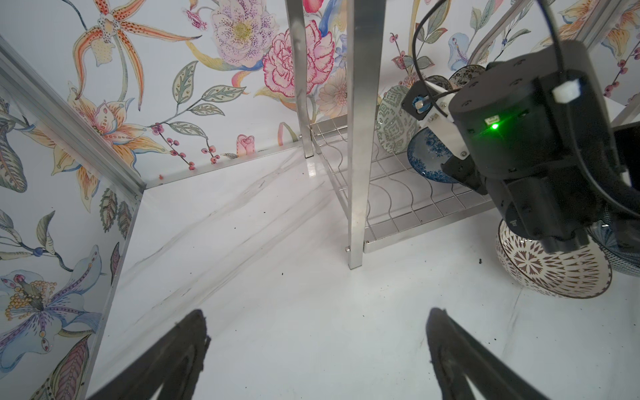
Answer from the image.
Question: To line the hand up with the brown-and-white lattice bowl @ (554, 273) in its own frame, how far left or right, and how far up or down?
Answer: right: 325 mm, then down: 139 mm

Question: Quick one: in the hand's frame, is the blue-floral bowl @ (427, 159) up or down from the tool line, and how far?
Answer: down: 38 mm

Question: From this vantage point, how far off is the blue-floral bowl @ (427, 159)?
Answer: roughly 395 mm

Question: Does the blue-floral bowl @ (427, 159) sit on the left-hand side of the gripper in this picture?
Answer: no

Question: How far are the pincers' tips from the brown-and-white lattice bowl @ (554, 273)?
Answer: roughly 389 mm

